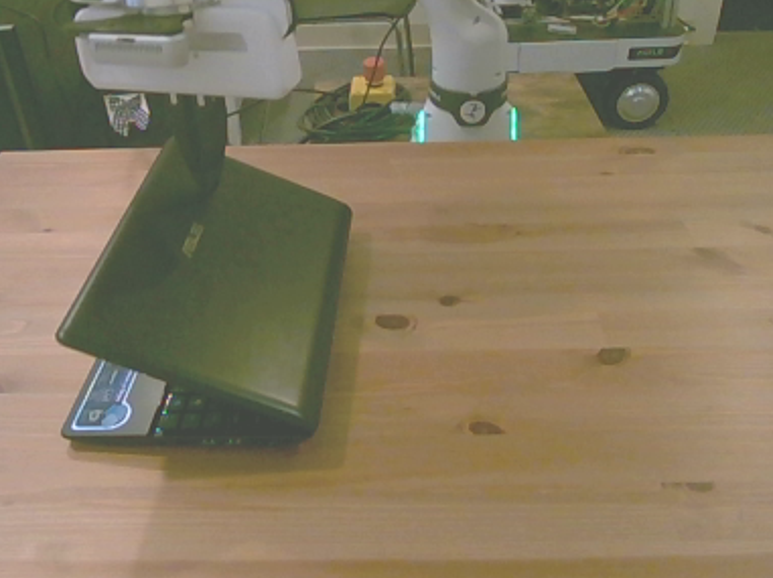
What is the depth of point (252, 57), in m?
0.63
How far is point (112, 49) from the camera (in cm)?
67.6
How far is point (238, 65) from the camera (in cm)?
63.5
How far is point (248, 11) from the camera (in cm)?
60.9
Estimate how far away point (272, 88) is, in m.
0.63
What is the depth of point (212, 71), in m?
0.65
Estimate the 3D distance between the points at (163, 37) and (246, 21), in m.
0.08
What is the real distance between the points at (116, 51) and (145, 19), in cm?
5.7
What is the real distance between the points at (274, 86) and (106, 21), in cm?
15.8
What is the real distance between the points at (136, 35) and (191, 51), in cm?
5.4
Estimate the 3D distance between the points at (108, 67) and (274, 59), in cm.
16.4
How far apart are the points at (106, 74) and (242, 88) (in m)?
0.14
